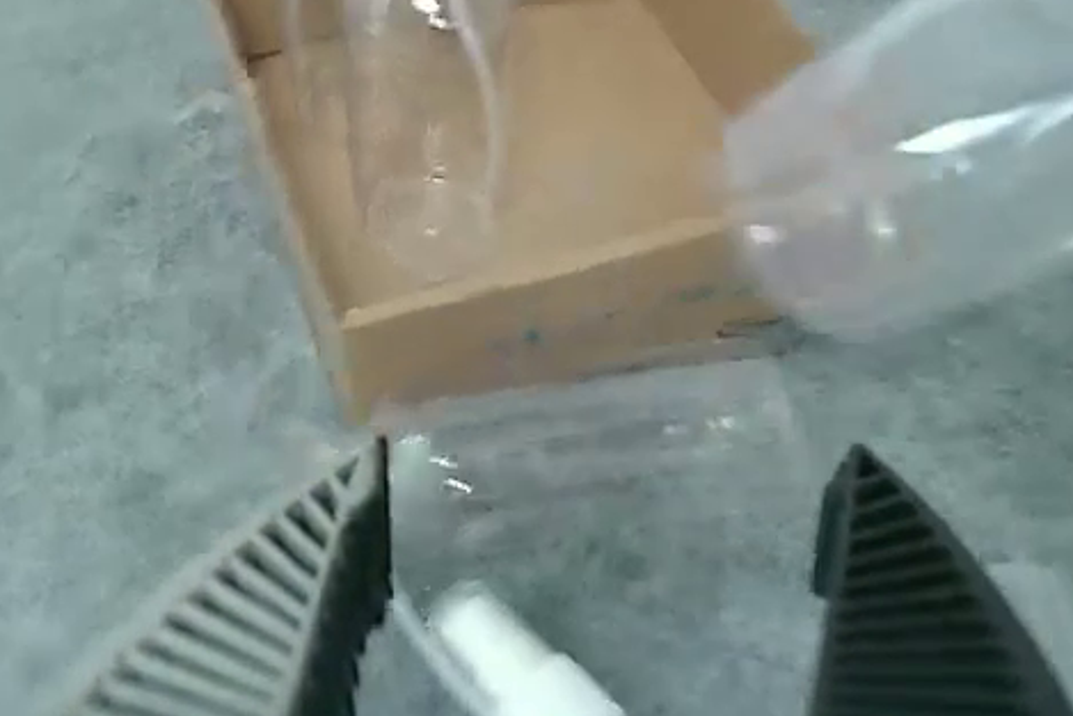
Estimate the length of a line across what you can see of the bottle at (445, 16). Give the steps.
Actual span ≈ 4.0 cm
Opposite edges: (346, 16), (511, 16)
Apparent span = 511 - 346 = 165 px
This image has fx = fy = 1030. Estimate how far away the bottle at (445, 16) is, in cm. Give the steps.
Depth = focal length · actual span / apparent span = 1030 · 4.0 / 165 = 25.0 cm
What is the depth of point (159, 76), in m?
0.348
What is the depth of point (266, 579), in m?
0.100
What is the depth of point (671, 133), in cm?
34.4
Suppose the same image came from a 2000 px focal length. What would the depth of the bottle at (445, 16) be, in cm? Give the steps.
Depth = focal length · actual span / apparent span = 2000 · 4.0 / 165 = 48.5 cm
